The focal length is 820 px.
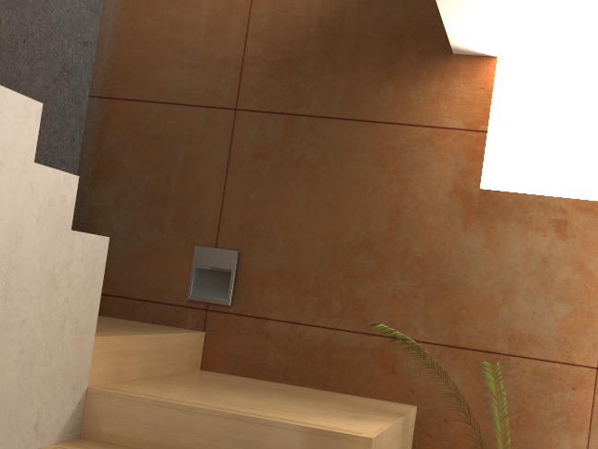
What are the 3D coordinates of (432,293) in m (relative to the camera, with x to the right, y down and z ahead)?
(0.60, 0.31, 3.65)

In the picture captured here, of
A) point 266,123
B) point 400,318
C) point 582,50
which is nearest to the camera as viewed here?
point 582,50

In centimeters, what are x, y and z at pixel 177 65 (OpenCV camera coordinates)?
(-59, -78, 413)

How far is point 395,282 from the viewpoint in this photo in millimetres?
3707

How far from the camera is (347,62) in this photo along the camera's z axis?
3886 mm

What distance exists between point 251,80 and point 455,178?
43.4 inches

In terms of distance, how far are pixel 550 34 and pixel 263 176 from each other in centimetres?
145

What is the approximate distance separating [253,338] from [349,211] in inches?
29.4

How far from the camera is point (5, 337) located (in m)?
2.50

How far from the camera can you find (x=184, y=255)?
13.2ft

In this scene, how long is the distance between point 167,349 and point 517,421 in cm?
155

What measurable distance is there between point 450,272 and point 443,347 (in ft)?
1.09

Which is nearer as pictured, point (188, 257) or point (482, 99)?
point (482, 99)

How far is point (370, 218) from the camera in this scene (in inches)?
148

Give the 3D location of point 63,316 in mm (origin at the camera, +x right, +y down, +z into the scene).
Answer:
(-780, 307, 2787)

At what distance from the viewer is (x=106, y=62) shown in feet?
13.9

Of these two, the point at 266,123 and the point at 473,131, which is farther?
the point at 266,123

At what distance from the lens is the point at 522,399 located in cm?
349

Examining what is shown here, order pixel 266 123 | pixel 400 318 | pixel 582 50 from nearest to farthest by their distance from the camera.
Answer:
pixel 582 50, pixel 400 318, pixel 266 123

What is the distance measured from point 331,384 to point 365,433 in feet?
3.31

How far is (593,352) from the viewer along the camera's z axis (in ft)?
11.2

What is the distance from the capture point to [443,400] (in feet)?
11.8
